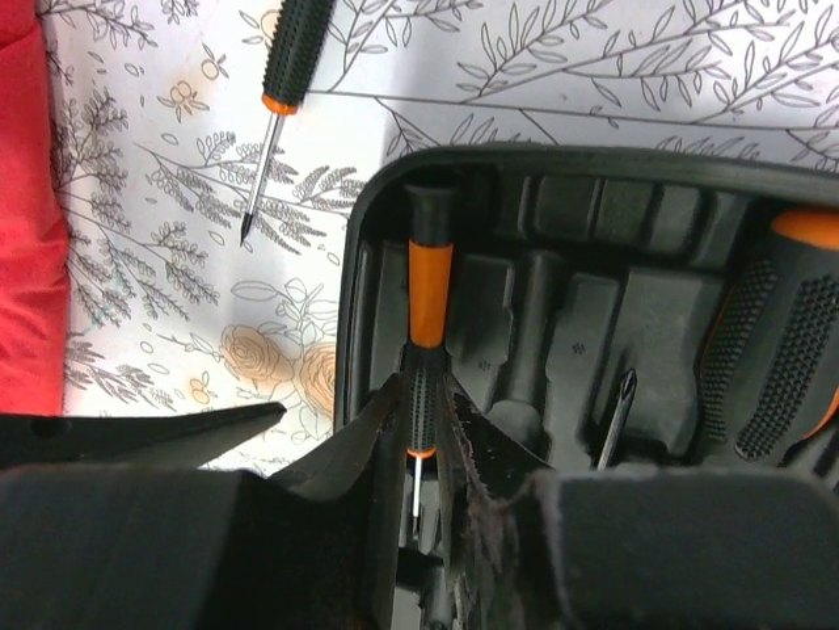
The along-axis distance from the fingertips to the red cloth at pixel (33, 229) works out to 70 mm.
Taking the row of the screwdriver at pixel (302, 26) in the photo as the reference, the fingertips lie below it.
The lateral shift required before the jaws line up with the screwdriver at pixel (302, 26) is 33 mm to the left.
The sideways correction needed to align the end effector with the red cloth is 149 mm to the left.
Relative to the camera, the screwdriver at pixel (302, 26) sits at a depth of 138 mm.
